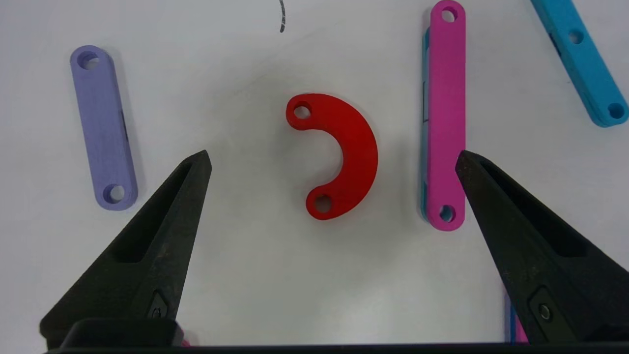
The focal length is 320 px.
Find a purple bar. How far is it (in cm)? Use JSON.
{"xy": [104, 128], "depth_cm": 16.1}
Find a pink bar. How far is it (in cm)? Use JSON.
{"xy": [446, 118], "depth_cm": 17.7}
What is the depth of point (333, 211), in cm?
16.7
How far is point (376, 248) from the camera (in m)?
0.173
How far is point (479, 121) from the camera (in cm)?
18.8
